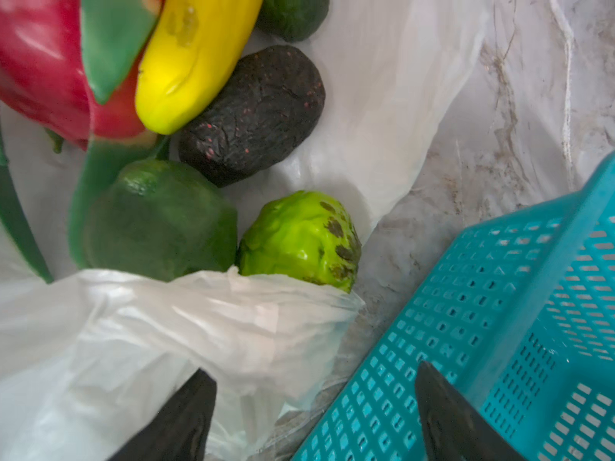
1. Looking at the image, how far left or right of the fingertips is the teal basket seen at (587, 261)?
right: 7.6 in
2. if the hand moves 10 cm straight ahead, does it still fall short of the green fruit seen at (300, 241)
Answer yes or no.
no
